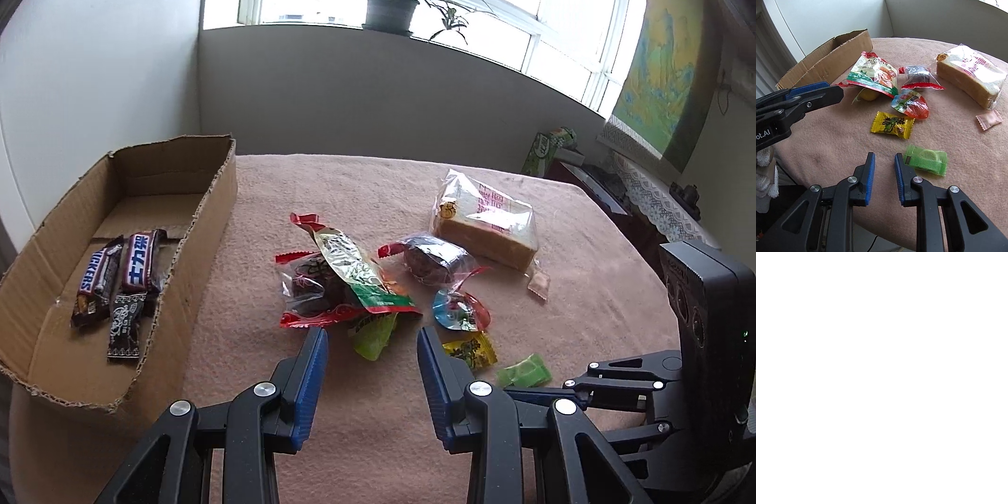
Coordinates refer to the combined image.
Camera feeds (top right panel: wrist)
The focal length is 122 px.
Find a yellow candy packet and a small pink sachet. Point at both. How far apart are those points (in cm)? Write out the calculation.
Yellow candy packet: at (892, 125), depth ≈ 13.8 cm
Small pink sachet: at (988, 120), depth ≈ 11.4 cm
Gap in the image plane ≈ 12.4 cm
Depth gap = 13.8 - 11.4 = 2.4 cm
Distance = √(gap in the image plane² + depth gap²) = √(12.4² + 2.4²) = 12.6 cm
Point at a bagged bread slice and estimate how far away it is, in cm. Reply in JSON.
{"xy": [970, 75], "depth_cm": 12.5}
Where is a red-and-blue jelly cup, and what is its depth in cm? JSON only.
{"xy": [911, 104], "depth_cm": 13.8}
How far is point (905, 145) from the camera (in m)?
0.13
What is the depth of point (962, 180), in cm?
9.4
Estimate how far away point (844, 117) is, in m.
0.17
